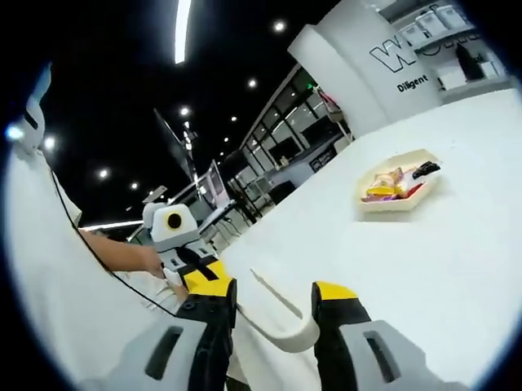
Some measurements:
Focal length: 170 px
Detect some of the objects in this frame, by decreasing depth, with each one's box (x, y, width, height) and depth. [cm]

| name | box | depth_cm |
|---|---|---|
| black computer monitor | [303, 116, 37, 30] | 315.5 |
| black computer monitor | [269, 138, 31, 24] | 301.1 |
| black office chair | [268, 181, 28, 23] | 287.5 |
| beige tray | [356, 149, 83, 64] | 29.7 |
| yellow snack packet | [366, 168, 38, 28] | 23.9 |

